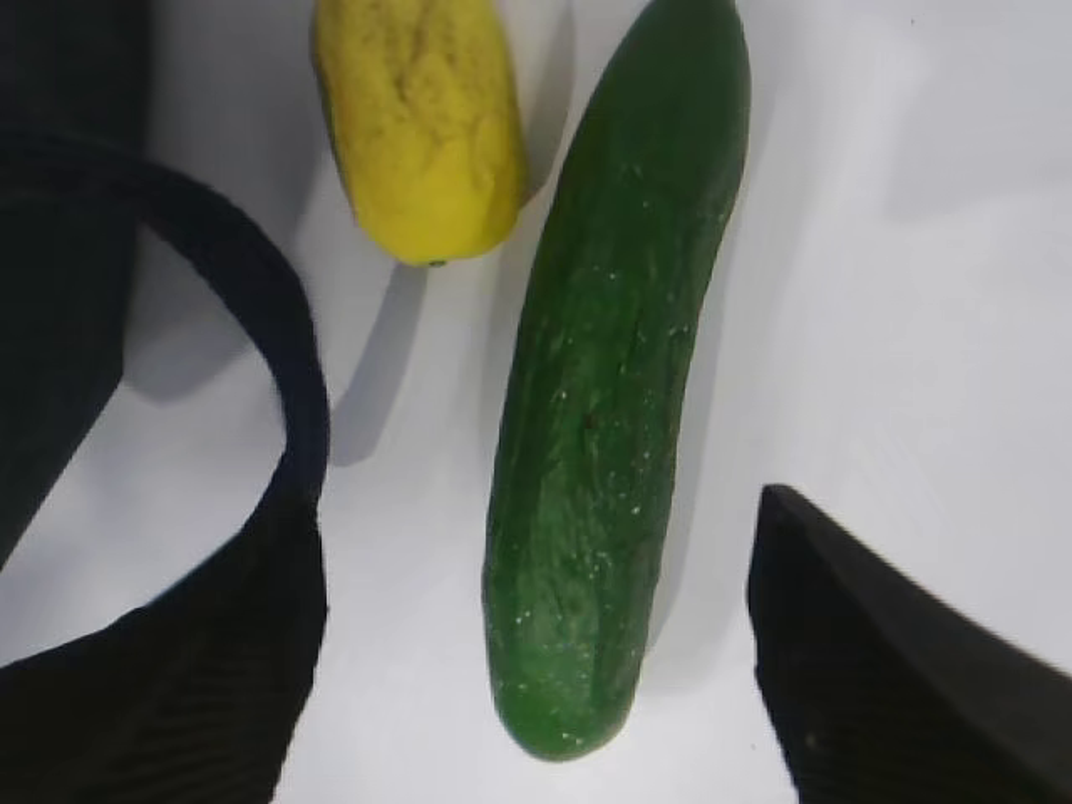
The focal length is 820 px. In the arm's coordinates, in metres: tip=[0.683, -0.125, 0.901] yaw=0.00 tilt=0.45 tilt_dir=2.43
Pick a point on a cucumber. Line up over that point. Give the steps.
Cucumber: at (612, 387)
Spot straight below the gripper: (620, 452)
Offset right in the picture ≈ -0.002 m
Offset up in the picture ≈ 0.014 m
Picture right, in the arm's axes = (cos(yaw), sin(yaw)) = (cos(0.00), sin(0.00)) = (1.000, 0.000)
Picture up, in the arm's axes = (-sin(yaw), cos(yaw)) = (0.000, 1.000)
Move = offset right × picture right + offset up × picture up = -0.002 × (1.000, 0.000) + 0.014 × (0.000, 1.000) = (-0.002, 0.014) m
Target = tip + move = (0.683, -0.125) + (-0.002, 0.014) = (0.681, -0.111) m
Distance to move = √((-0.002)² + 0.014²) = 0.014 m
Lined up already (within 0.02 m)? 0.014 < 0.02, so yes
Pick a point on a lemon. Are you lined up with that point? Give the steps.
Lemon: at (421, 126)
Spot straight below the gripper: (620, 452)
Offset right in the picture ≈ -0.045 m
Offset up in the picture ≈ 0.070 m
Picture right, in the arm's axes = (cos(yaw), sin(yaw)) = (cos(0.00), sin(0.00)) = (1.000, 0.000)
Picture up, in the arm's axes = (-sin(yaw), cos(yaw)) = (0.000, 1.000)
Move = offset right × picture right + offset up × picture up = -0.045 × (1.000, 0.000) + 0.070 × (0.000, 1.000) = (-0.045, 0.070) m
Target = tip + move = (0.683, -0.125) + (-0.045, 0.070) = (0.638, -0.055) m
Distance to move = √((-0.045)² + 0.070²) = 0.083 m
Lined up (within 0.02 m)? 0.083 ≥ 0.02, so no
